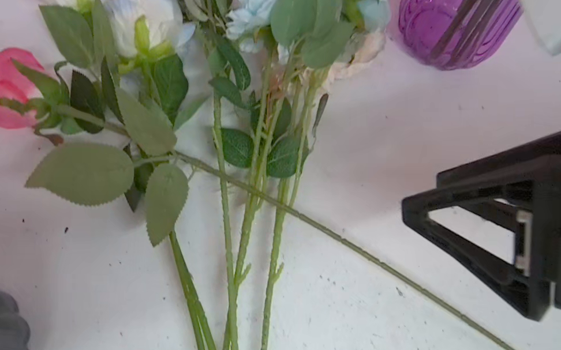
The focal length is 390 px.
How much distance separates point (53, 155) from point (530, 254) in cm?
26.7

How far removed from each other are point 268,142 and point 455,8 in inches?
8.57

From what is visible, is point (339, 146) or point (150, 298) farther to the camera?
point (339, 146)

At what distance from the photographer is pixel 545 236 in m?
0.168

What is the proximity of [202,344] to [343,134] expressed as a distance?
21.3 centimetres

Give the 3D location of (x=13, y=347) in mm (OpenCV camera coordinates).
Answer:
(-159, 96, 209)

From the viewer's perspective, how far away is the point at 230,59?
30.5 centimetres

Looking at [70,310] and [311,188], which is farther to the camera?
[311,188]

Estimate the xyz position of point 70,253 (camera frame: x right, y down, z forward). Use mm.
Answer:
(-155, 54, 267)

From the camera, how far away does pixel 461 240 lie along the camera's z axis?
0.691 feet

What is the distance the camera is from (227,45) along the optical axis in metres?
0.315

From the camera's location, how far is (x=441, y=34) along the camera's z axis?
1.310 feet

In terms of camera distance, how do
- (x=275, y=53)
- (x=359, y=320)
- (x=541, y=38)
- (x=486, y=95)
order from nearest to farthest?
(x=541, y=38)
(x=359, y=320)
(x=275, y=53)
(x=486, y=95)

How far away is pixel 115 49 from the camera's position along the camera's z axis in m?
0.306

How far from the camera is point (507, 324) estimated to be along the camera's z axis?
321mm

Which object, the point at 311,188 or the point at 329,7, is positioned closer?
the point at 329,7

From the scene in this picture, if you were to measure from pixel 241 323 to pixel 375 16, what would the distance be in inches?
10.06

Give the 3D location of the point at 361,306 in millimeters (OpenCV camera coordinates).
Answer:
(61, 96, 300)

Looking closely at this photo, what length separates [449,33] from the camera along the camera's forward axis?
398 mm

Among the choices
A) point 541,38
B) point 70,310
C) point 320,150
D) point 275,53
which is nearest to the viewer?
point 541,38

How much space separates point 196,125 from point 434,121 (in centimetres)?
23.0

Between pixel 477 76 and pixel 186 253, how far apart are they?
34.8 cm

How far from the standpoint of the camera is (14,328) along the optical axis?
21.7cm
